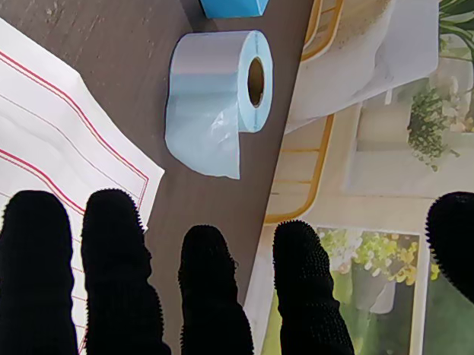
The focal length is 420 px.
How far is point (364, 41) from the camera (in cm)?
62.2
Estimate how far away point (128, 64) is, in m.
0.307
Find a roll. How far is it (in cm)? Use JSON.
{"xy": [220, 95], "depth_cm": 33.6}
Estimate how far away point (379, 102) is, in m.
0.568
